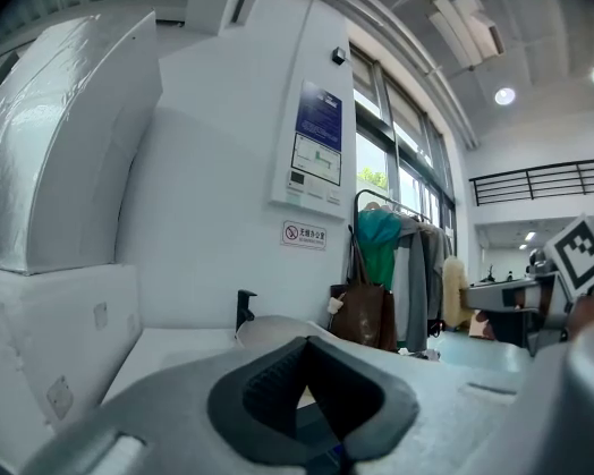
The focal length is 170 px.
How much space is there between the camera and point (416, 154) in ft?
6.818

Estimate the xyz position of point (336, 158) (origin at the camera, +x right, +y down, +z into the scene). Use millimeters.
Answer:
(215, -452, 919)

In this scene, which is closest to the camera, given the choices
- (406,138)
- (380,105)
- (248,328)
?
(248,328)

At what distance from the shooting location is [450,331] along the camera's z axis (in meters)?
2.164

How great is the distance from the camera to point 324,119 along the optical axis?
0.914 m

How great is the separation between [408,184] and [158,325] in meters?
2.747

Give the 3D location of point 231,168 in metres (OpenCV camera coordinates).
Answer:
(-0.275, -0.295, 0.690)

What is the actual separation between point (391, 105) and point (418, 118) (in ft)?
4.834

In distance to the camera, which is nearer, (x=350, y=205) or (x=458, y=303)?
(x=458, y=303)

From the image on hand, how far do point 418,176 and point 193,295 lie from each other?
297.1cm

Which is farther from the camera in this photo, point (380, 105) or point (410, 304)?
point (380, 105)

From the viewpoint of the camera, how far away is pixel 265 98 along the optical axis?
784 millimetres

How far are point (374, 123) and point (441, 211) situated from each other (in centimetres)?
214.0

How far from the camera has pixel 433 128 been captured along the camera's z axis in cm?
314.3

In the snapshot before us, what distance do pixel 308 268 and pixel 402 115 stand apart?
10.483ft

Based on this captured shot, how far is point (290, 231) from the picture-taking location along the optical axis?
2.616ft

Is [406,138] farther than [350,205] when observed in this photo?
Yes

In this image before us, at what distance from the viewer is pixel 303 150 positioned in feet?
2.691

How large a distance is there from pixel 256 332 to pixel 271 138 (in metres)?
0.846

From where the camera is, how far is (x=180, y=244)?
571mm

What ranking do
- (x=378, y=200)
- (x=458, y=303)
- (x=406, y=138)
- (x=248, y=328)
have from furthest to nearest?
1. (x=406, y=138)
2. (x=378, y=200)
3. (x=248, y=328)
4. (x=458, y=303)

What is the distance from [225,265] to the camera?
64.3cm

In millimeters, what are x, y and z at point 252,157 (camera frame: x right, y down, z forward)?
(-201, -363, 736)
